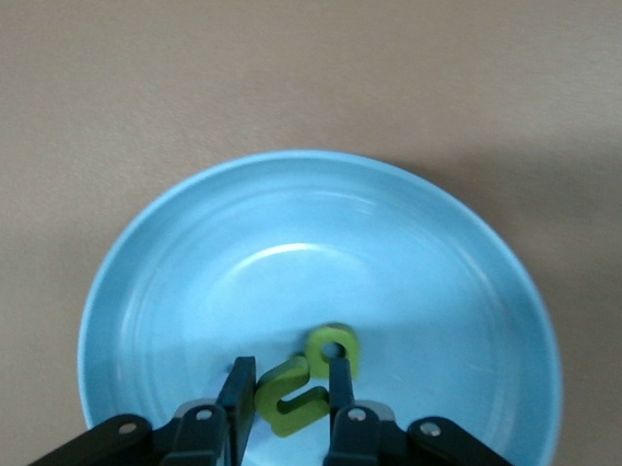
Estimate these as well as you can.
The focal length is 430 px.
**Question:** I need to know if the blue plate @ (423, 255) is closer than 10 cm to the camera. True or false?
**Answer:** false

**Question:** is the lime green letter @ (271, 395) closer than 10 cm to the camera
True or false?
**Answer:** false

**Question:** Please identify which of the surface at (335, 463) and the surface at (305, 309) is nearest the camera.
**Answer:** the surface at (335, 463)

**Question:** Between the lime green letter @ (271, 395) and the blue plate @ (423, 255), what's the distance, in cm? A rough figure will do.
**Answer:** 8 cm

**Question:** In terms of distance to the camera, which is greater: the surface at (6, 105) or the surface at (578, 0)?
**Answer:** the surface at (6, 105)

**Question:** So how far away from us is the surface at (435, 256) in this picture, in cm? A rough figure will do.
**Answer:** 18 cm

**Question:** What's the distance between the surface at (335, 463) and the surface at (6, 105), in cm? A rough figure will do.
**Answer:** 22 cm

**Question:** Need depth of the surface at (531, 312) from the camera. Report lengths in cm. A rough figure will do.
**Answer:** 16 cm

